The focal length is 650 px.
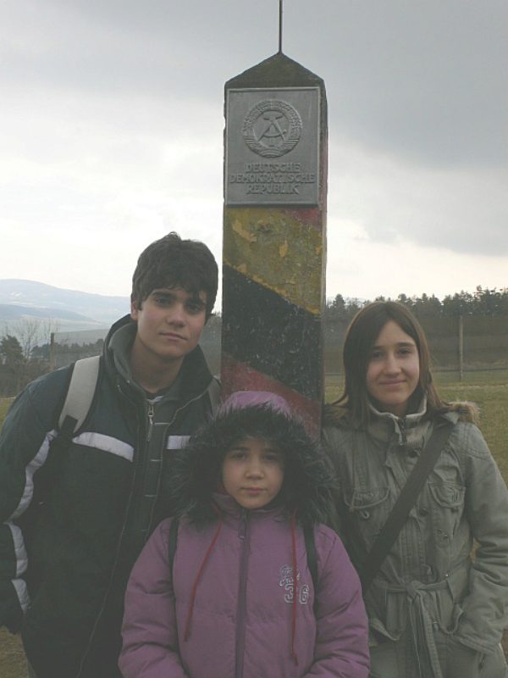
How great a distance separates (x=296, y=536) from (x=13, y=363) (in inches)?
711

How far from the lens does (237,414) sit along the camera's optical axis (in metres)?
2.06

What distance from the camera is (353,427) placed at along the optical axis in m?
2.38

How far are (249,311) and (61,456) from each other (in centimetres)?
92

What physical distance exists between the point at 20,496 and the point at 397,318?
145 cm

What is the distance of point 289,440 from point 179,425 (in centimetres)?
42

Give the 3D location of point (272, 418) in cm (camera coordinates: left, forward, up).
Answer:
(-6, 205, -25)

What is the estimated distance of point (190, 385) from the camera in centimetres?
232

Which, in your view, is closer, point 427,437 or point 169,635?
point 169,635

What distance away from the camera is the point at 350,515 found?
2.25 meters

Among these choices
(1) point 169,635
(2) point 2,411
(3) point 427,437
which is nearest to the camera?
(1) point 169,635

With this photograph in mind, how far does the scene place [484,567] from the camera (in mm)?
2141

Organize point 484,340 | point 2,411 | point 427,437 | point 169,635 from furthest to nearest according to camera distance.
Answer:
1. point 484,340
2. point 2,411
3. point 427,437
4. point 169,635

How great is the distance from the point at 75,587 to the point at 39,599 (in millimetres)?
133

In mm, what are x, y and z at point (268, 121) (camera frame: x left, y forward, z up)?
(-59, 2551, 859)

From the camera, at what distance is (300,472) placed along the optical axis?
6.71ft

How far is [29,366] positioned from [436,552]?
18135 millimetres

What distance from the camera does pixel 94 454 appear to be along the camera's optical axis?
2.12 m

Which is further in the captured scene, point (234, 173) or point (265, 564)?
point (234, 173)

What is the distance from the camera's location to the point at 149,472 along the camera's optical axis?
7.06 feet

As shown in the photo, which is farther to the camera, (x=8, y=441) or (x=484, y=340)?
(x=484, y=340)

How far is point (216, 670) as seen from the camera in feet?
5.95

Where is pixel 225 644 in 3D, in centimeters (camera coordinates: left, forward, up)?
(8, 182, -86)
